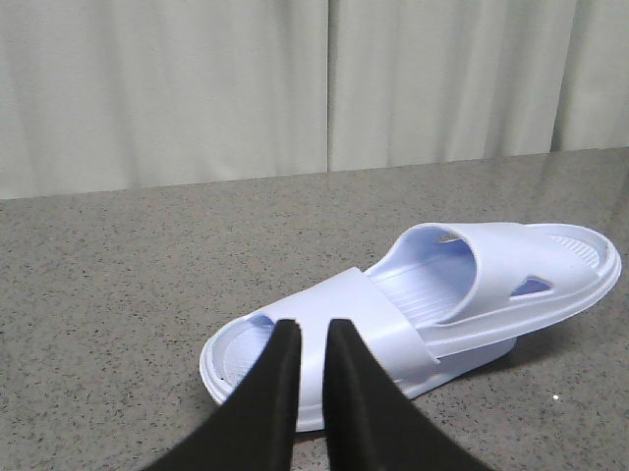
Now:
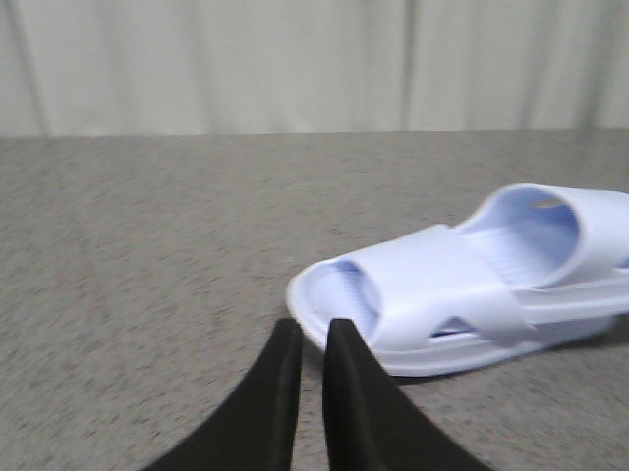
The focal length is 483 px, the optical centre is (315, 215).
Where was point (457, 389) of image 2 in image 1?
hidden
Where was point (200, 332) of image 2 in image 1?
[108, 408]
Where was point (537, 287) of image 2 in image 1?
[439, 323]
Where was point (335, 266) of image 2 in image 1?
[250, 322]
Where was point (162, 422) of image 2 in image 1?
out of view
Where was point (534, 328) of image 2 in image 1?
[440, 361]
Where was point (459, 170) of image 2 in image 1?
[380, 207]
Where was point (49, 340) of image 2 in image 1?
out of view
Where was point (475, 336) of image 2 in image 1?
hidden
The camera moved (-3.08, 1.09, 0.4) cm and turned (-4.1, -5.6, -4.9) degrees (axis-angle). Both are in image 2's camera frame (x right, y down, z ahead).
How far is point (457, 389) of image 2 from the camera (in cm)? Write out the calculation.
In image 1: hidden, so can't triangulate
Depth ≈ 29.0 cm
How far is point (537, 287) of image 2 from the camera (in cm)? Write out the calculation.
In image 1: (439, 323)
Lens distortion: small
Corrected for the turn = (439, 323) rotated by (4.1, 5.6, 4.9) degrees = (480, 302)
Disparity in x = 480 - 537 = -57 px
Pixels from centre = 480 - 315 = 165 px
Depth = (focal length * move right - pixels from centre * move ahead) / disparity = (483 * (-3.08) - 165 * 0.4) / (-57) = (-1487.64 - 66) / (-57) = -1553.64 / (-57) = 27.3 cm
